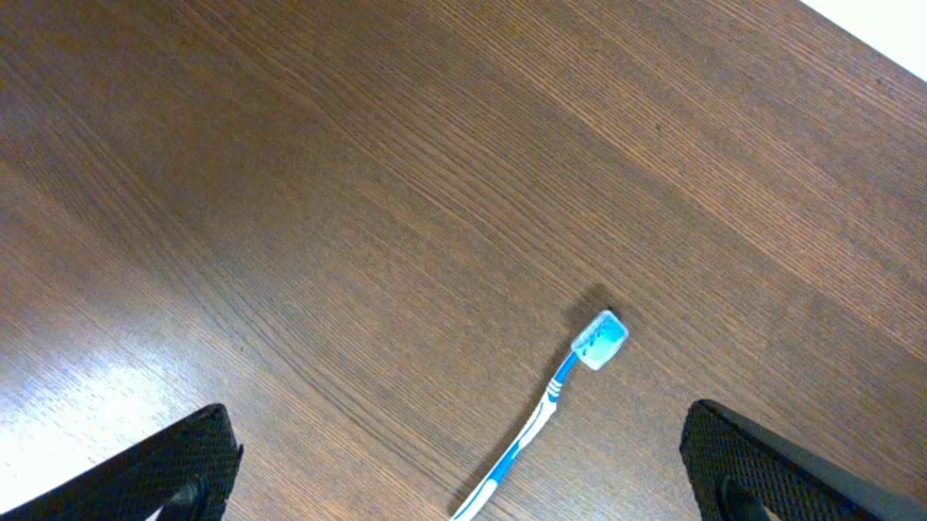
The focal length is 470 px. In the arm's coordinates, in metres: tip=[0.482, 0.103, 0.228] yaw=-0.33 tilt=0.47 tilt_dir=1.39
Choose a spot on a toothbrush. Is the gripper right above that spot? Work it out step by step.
Toothbrush: pixel (597, 342)
Where the gripper would land: (488, 312)
Gap right in the image ≈ 0.074 m
Gap up in the image ≈ -0.018 m
Image right, in the arm's axes = (cos(yaw), sin(yaw)) = (cos(-0.33), sin(-0.33)) = (0.946, -0.324)
Image up, in the arm's axes = (-sin(yaw), cos(yaw)) = (0.324, 0.946)
Move = gap right · image right + gap up · image up = 0.074 · (0.946, -0.324) + (-0.018) · (0.324, 0.946) = (0.064, -0.041) m
Target = tip + move = (0.482, 0.103) + (0.064, -0.041) = (0.546, 0.062) m
Distance to move = √(0.064² + (-0.041)²) = 0.076 m
Lined up (within 0.02 m)? 0.076 ≥ 0.02, so no
